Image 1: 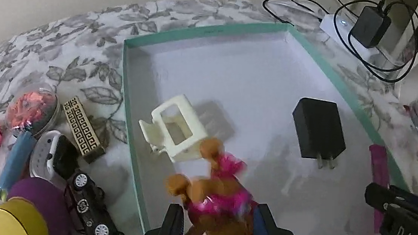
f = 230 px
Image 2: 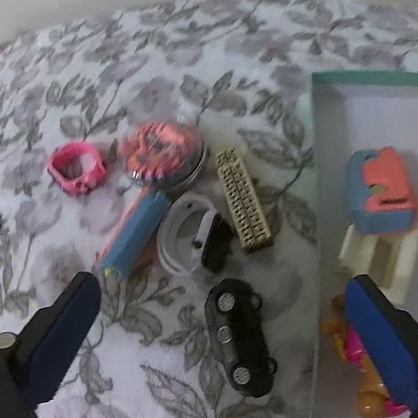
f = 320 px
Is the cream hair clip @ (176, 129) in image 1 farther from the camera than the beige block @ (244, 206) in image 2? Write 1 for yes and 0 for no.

0

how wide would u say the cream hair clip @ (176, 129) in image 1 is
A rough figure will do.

Around 4 centimetres.

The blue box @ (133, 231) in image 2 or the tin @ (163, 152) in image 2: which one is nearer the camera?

The blue box.

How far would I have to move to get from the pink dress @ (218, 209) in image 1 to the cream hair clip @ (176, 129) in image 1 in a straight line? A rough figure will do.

Around 9 centimetres.

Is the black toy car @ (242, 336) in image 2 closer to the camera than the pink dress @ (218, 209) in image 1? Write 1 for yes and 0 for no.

0

